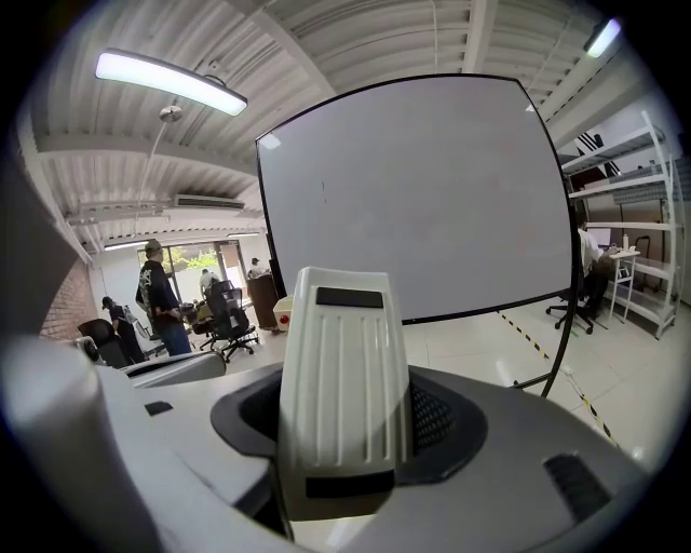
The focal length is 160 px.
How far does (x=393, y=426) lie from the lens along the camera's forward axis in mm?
59

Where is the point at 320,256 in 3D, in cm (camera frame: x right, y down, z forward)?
(-9.5, -7.1, 57.3)

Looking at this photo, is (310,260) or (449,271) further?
(310,260)

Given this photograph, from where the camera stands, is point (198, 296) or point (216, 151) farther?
point (198, 296)

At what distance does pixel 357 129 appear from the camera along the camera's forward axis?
0.442 m

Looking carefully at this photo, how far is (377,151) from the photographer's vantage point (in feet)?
1.462

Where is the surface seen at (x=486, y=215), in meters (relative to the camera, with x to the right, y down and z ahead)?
(0.424, -0.186, 0.389)

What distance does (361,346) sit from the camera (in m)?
0.078

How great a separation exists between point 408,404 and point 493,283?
0.567 m

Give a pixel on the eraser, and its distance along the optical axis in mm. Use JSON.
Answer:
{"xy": [343, 378], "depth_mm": 69}

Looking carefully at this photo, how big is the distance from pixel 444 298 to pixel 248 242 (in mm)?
4682

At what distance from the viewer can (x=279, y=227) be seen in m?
0.603

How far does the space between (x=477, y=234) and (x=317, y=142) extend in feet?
2.054

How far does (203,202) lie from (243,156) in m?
1.098

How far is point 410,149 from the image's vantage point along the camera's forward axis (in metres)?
0.415

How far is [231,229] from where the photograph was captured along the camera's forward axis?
3801mm

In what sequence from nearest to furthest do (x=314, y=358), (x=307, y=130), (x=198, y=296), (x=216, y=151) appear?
(x=314, y=358) < (x=307, y=130) < (x=216, y=151) < (x=198, y=296)

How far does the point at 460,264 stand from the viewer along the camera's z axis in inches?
17.48

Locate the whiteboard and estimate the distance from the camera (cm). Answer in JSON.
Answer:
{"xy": [432, 194], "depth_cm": 42.8}
